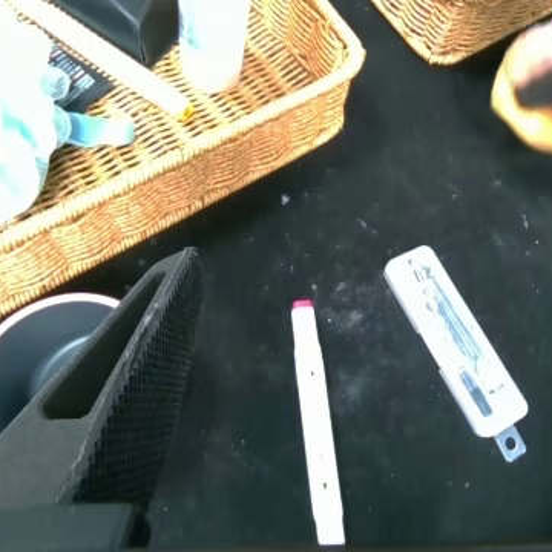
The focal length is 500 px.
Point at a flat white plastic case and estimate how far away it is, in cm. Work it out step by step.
Position in the image: (456, 353)
Endpoints: (403, 255), (521, 453)
Size in the image = √((521 − 403)² + (453 − 255)²) = 230 px
Real size ≈ 14.5 cm
Distance = focal length × real size ÷ size in the image = 500 × 14.5 ÷ 230 = 31.5 cm
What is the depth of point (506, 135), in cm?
40.0
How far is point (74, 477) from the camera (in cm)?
6.5
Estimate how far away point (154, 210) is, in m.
0.296
